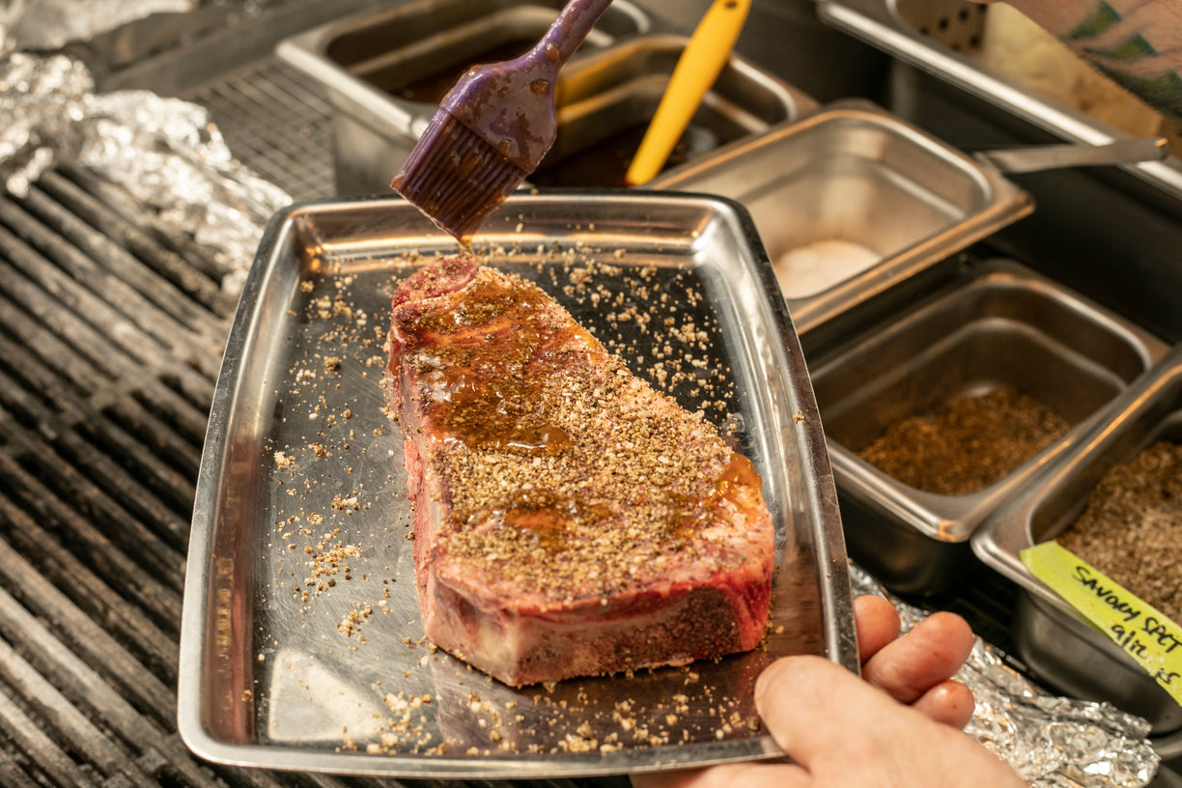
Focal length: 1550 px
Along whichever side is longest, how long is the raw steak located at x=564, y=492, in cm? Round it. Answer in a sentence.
The actual length of the raw steak located at x=564, y=492 is close to 18 centimetres.
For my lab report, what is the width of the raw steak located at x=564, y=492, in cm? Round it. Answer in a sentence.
A gripper closing on the raw steak located at x=564, y=492 needs an opening of about 12 centimetres.
